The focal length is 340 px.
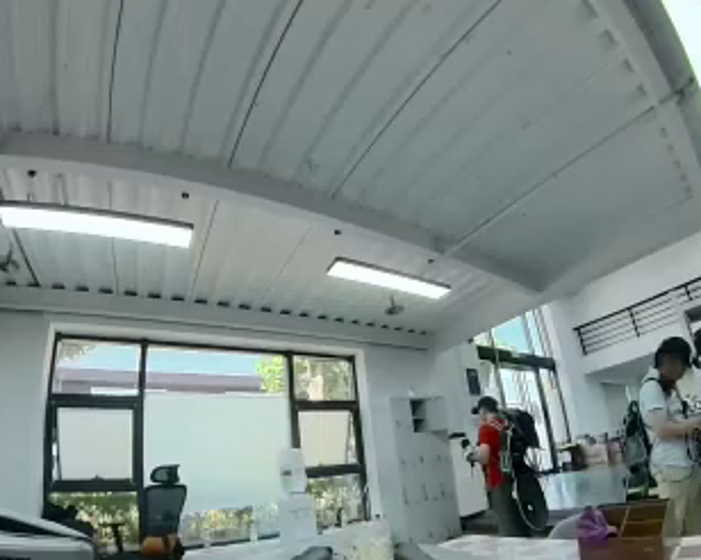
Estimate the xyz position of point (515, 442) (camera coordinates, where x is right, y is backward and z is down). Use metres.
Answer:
(1.263, -2.222, 1.176)

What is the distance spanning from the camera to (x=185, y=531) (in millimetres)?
2621

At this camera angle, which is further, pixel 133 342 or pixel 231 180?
pixel 133 342

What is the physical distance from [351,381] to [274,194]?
9.701 ft

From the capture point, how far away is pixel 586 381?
5.138 metres

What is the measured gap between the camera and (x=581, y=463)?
465.8cm

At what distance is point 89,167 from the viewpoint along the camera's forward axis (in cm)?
172.2

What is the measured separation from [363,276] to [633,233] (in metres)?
2.653

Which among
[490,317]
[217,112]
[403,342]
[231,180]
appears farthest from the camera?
[403,342]

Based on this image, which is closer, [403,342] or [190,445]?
[190,445]

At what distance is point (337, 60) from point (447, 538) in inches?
173.40

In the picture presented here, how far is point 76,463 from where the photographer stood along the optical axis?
253.2cm

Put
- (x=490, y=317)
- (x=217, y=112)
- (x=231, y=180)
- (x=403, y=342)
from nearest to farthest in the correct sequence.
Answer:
(x=217, y=112) → (x=231, y=180) → (x=490, y=317) → (x=403, y=342)

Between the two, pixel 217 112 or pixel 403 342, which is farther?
pixel 403 342

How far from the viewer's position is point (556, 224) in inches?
113.31

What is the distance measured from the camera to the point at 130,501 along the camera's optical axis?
2560 mm

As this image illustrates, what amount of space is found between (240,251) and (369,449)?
278.4 cm

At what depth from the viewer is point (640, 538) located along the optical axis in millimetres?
416

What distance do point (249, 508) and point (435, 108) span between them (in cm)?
386.2

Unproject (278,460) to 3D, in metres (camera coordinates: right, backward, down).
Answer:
(-0.737, -3.034, 1.750)

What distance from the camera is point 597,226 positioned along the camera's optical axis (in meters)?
2.894

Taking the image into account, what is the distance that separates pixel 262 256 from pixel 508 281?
2341 mm

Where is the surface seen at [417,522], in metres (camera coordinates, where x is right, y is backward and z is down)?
(0.733, -3.058, 2.591)
